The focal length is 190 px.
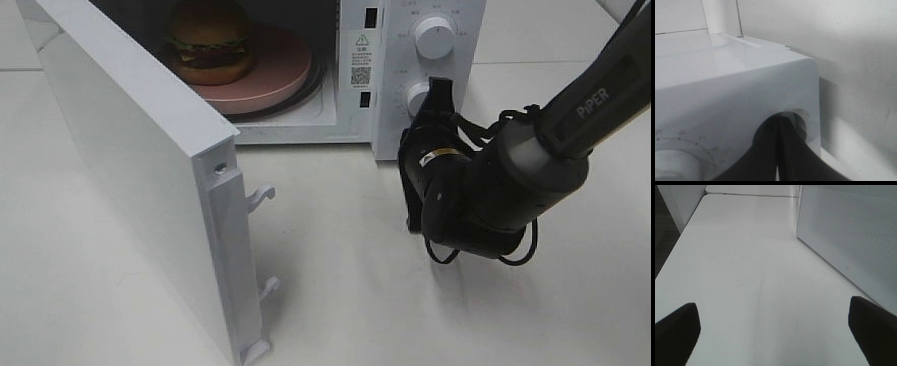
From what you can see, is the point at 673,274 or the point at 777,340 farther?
the point at 673,274

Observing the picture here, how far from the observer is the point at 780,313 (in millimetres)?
401

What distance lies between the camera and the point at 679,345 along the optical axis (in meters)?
0.098

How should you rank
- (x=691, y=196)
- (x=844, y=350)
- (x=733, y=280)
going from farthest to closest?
(x=691, y=196) > (x=733, y=280) > (x=844, y=350)

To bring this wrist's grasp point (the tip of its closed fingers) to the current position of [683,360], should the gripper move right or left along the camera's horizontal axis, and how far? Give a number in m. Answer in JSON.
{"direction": "left", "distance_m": 0.049}

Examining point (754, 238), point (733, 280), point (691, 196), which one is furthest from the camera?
point (691, 196)

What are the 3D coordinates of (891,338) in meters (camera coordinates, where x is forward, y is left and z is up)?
(0.083, -0.051, -0.031)

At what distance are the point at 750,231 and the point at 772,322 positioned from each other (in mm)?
321

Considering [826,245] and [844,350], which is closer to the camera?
[844,350]

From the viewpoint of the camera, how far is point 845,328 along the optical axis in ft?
1.247

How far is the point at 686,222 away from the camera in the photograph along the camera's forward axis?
650mm

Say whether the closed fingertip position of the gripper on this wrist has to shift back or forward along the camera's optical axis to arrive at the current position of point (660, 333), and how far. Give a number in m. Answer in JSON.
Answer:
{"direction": "back", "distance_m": 0.037}

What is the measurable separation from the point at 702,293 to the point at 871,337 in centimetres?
40.2

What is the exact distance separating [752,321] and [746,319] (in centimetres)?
1.3

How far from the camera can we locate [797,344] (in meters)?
0.358

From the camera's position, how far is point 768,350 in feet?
1.146

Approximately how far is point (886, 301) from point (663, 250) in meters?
1.891

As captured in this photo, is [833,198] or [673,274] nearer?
[833,198]

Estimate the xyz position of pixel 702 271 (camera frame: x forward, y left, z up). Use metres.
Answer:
(0.483, 0.187, -0.010)

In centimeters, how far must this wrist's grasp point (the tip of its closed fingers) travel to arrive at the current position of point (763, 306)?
29.8

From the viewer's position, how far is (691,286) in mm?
450

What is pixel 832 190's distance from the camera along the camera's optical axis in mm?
385

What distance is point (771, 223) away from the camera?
630 mm

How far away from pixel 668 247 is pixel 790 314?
5.782ft

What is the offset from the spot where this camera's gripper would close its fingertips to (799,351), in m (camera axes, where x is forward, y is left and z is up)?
(0.227, -0.045, -0.125)

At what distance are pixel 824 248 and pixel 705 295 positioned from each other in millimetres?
315

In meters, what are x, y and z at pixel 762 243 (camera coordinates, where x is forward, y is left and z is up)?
(0.559, 0.037, 0.071)
